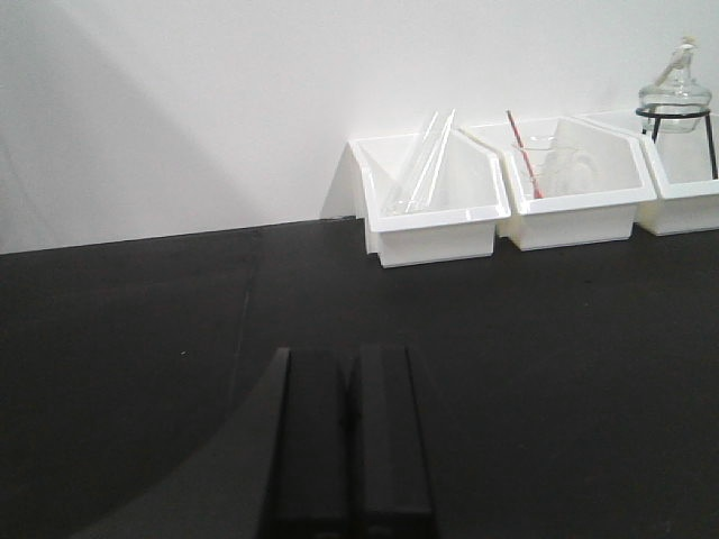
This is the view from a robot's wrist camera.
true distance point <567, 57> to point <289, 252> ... 18.7 inches
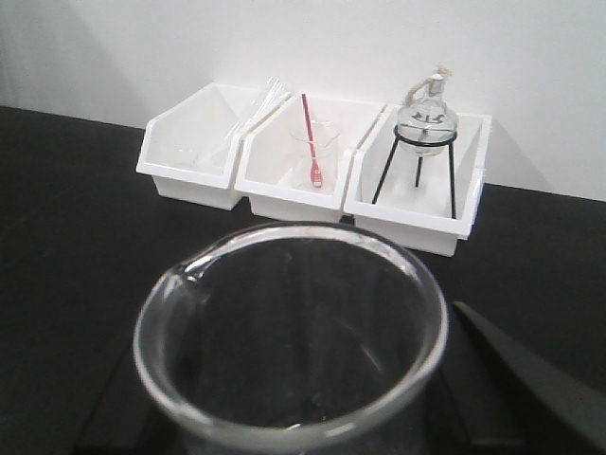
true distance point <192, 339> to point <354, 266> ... 1.7 inches
